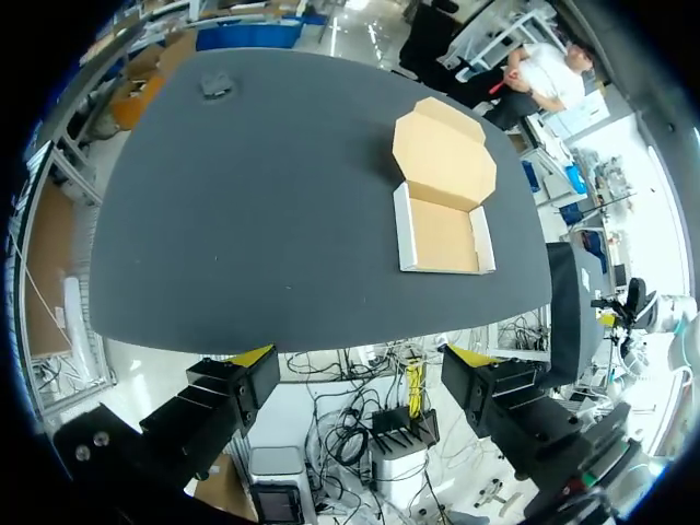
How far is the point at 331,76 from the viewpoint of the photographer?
40.4 cm

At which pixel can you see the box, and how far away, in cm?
(443,234), 41.9 cm

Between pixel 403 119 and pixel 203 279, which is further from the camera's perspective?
pixel 403 119

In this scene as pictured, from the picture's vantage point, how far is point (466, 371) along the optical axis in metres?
0.082

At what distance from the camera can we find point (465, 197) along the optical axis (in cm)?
41.3

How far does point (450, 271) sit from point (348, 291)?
19.0cm

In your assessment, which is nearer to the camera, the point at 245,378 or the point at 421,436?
the point at 245,378

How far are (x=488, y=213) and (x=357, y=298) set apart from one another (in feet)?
1.316

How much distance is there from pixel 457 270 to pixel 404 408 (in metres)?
0.940

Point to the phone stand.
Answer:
[216,86]

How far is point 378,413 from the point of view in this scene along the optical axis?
954 mm

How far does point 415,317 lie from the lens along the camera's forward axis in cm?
36.4

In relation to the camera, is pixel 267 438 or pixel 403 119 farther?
pixel 267 438

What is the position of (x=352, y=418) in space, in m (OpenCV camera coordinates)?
(-0.037, 0.674, 0.897)

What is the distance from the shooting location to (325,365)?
1.014 meters

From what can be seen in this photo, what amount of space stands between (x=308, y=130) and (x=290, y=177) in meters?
0.112

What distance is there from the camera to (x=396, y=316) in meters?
0.352

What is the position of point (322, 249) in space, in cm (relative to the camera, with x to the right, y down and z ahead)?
(-5.5, -3.0, 32.7)

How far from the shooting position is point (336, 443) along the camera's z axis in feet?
2.718
